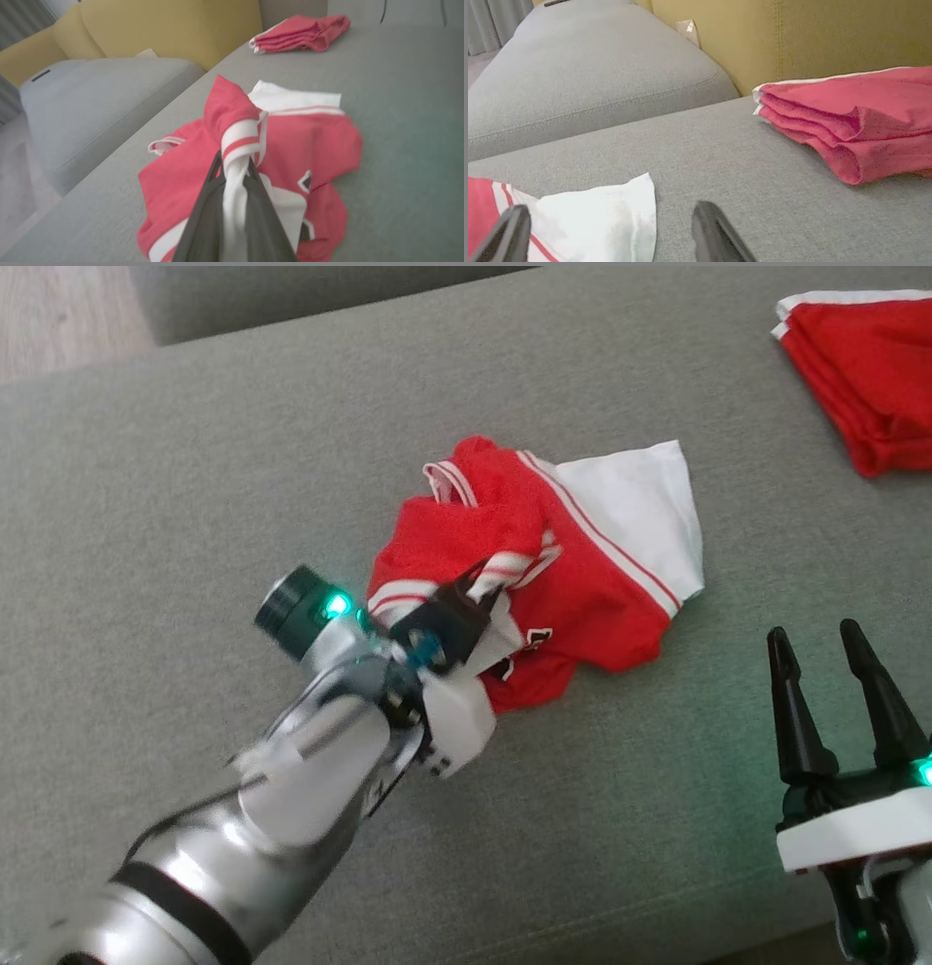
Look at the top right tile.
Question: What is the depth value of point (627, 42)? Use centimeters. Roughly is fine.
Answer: roughly 90 cm

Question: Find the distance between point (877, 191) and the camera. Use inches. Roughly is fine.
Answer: roughly 11 in

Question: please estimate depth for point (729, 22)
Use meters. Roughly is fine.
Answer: roughly 0.76 m

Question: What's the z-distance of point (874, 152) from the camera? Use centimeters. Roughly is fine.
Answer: roughly 28 cm

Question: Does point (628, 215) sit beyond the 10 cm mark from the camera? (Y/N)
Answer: Y

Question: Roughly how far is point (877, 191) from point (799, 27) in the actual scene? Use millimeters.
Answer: roughly 389 mm

